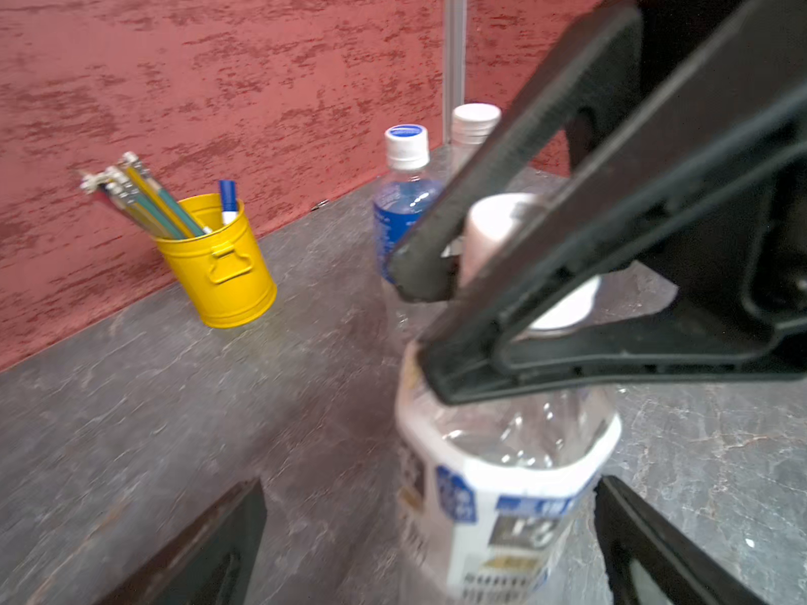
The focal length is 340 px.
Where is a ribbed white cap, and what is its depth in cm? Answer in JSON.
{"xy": [407, 140], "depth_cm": 24.2}
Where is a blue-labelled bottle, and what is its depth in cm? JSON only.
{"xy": [407, 191], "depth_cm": 26.4}
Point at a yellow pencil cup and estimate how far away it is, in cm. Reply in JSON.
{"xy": [218, 267], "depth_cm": 35.7}
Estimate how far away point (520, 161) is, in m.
0.083
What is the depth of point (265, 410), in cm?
32.8
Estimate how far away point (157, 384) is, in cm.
35.3
